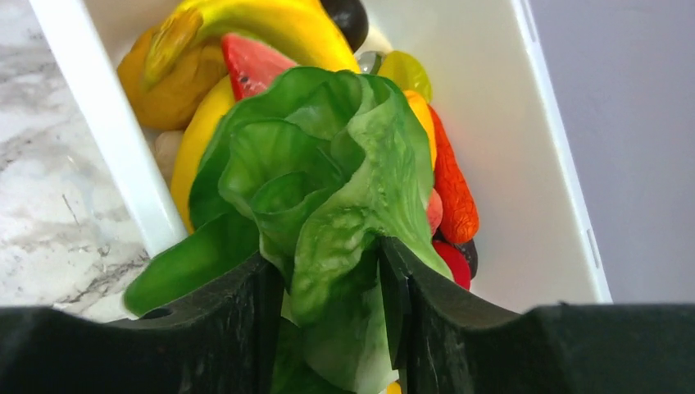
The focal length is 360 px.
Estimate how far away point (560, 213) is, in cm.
31.3
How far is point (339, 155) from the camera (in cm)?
12.3
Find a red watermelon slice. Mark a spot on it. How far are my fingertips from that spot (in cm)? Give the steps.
Where the fingertips would meet: at (333, 243), depth ≈ 14.9 cm
Red watermelon slice: at (256, 63), depth ≈ 20.6 cm
Forward = object depth − fingertip depth = 20.6 − 14.9 = 5.7 cm
Right of the fingertips ≈ -4.8 cm
Down from the fingertips ≈ -9.7 cm
Total distance = √(forward² + right² + down²) = √(5.7² + (-4.8)² + (-9.7)²) = 12.2 cm
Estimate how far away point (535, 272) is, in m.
0.353
